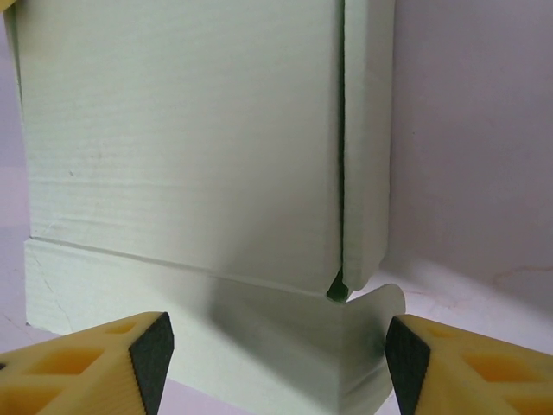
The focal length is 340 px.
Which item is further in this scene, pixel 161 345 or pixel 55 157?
pixel 55 157

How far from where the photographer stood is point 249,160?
9.7cm

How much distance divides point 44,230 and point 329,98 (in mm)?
140

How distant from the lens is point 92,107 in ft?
0.426

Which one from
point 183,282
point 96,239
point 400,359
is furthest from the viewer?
point 96,239

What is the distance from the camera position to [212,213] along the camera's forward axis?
105 mm

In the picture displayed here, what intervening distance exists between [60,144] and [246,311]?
0.355ft

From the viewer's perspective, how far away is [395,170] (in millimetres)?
117

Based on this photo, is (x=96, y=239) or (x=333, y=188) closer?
(x=333, y=188)

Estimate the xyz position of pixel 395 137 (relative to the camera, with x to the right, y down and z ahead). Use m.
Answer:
(0.041, -0.024, 0.115)

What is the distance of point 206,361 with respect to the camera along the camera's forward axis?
10.9cm

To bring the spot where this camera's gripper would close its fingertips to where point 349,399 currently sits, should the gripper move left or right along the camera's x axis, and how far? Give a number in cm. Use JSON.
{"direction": "right", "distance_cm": 1.8}

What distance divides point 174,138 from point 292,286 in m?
0.061

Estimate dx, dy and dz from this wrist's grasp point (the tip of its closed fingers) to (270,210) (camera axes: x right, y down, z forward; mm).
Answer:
(-2, -33, 1)

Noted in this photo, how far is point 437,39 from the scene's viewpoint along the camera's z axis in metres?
0.105

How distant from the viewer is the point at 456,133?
10.6cm

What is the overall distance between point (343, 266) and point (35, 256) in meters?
0.143

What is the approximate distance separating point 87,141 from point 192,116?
0.055m

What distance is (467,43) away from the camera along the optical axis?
10.2 centimetres

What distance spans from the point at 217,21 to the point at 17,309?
286mm

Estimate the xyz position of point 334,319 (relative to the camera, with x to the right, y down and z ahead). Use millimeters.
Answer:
(15, 28, 86)

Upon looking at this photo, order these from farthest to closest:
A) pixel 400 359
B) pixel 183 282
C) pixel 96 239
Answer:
1. pixel 96 239
2. pixel 183 282
3. pixel 400 359

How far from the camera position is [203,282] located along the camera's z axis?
0.107 metres

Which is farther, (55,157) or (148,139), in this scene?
(55,157)

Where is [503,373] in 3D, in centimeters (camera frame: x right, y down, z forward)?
(4.6, 3.4, 6.8)

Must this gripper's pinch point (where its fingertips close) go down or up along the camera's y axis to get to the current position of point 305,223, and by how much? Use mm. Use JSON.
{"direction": "up", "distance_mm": 29}

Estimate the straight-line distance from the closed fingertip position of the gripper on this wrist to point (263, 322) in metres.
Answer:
0.006
